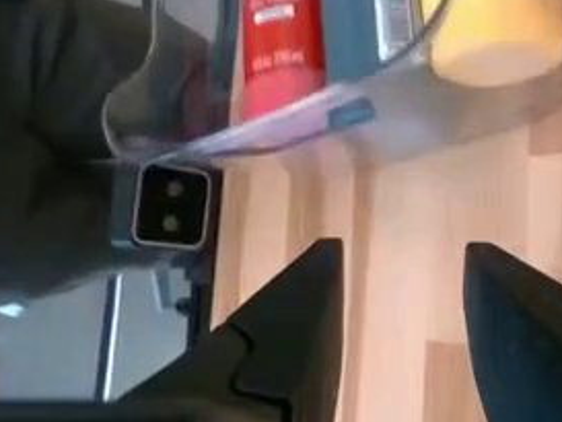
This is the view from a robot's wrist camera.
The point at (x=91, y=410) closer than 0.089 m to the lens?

Yes

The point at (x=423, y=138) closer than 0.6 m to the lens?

Yes

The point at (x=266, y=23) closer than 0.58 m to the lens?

Yes

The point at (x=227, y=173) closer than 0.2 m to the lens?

No

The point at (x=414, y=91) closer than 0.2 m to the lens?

No

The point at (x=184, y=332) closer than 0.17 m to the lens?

No

